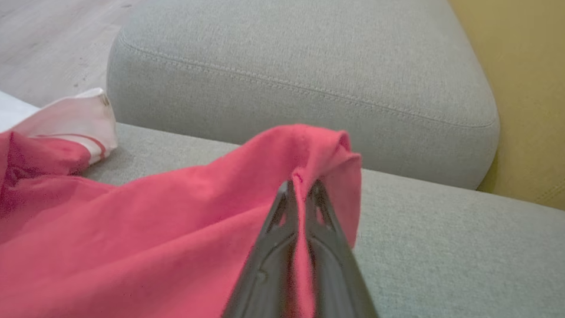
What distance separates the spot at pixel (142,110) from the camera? Approx. 39.3 cm.
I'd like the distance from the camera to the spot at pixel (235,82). Approx. 36.6 cm.
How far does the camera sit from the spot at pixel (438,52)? Approx. 42.8 cm.
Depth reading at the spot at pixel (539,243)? Approx. 20.9 cm.
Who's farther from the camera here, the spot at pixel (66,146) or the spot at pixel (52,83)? The spot at pixel (52,83).
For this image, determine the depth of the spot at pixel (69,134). Approx. 19.0 cm.
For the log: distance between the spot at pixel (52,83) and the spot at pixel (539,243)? Approx. 104.0 cm.
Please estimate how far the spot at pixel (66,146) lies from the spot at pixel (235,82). Approx. 21.6 cm.
